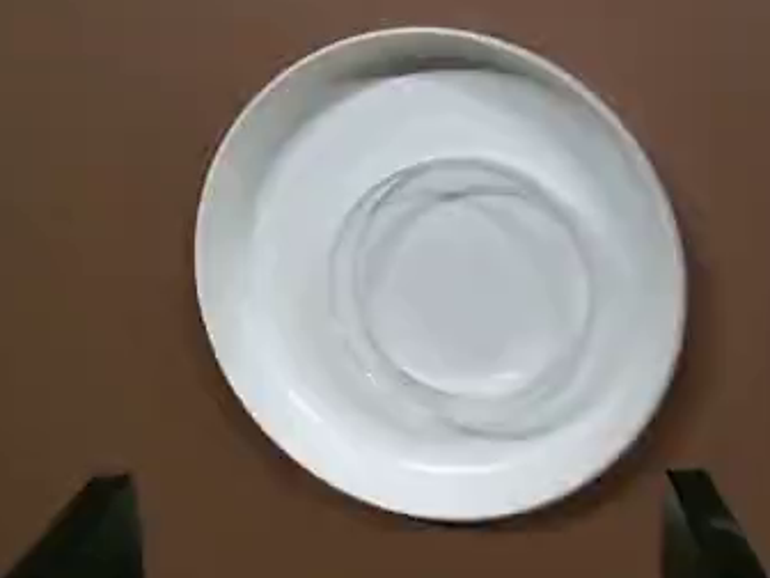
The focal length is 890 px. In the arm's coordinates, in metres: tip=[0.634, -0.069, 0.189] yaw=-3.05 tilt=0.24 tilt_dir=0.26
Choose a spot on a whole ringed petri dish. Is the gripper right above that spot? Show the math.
Whole ringed petri dish: pixel (441, 271)
Going straight down, the gripper lands at: (549, 243)
Error right in the picture ≈ -0.041 m
Error up in the picture ≈ -0.013 m
Picture right, in the arm's axes = (cos(yaw), sin(yaw)) = (cos(-3.05), sin(-3.05)) = (-0.996, -0.091)
Picture up, in the arm's axes = (-sin(yaw), cos(yaw)) = (0.091, -0.996)
Move = error right × picture right + error up × picture up = -0.041 × (-0.996, -0.091) + (-0.013) × (0.091, -0.996) = (0.040, 0.017) m
New position = tip + move = (0.634, -0.069) + (0.040, 0.017) = (0.674, -0.052) m
Distance to move = √(0.040² + 0.017²) = 0.043 m
Lined up (within 0.02 m)? 0.043 ≥ 0.02, so no
